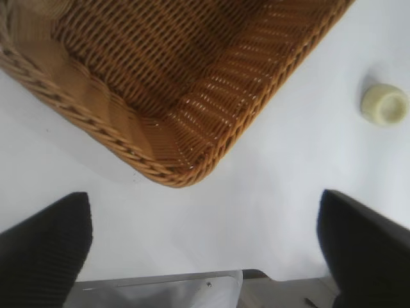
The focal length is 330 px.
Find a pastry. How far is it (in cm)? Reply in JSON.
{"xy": [384, 104], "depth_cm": 45.3}
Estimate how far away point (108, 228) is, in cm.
34.6
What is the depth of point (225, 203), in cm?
41.0
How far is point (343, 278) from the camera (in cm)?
10.7
